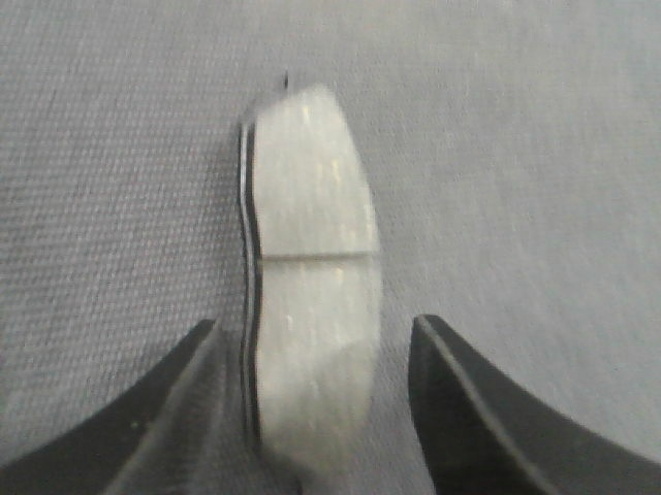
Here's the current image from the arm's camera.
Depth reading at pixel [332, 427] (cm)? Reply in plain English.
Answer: Roughly 13.6 centimetres.
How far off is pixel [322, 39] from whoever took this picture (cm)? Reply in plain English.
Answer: Somewhere near 16.3 centimetres.
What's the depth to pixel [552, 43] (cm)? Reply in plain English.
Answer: Approximately 19.5 centimetres.
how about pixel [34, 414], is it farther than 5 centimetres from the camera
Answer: Yes.
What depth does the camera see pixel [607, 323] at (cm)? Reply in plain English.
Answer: Close to 18.3 centimetres.
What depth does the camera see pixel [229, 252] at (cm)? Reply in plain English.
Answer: Around 14.3 centimetres.
